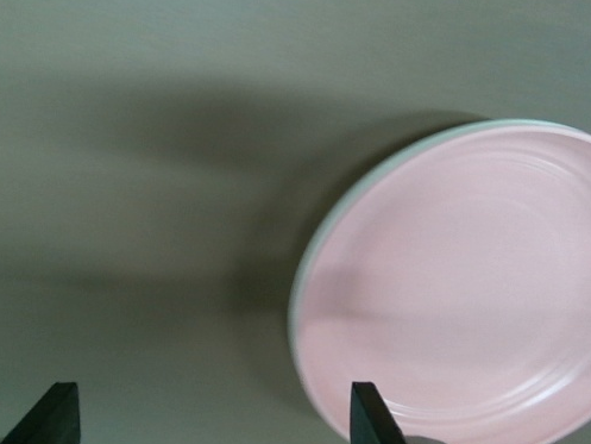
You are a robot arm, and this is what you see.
the pink plate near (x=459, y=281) lateral position vs fingertips (centimetres; use signs: + is right) = 12.9
the pink plate offset from the jaw tips along pointing direction (centimetres) = 9.2
